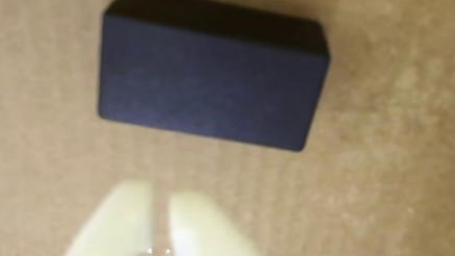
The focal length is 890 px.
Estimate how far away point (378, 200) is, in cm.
17.8
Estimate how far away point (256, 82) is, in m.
0.14
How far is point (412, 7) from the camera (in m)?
0.15
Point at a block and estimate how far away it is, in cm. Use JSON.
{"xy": [212, 69], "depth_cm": 13.4}
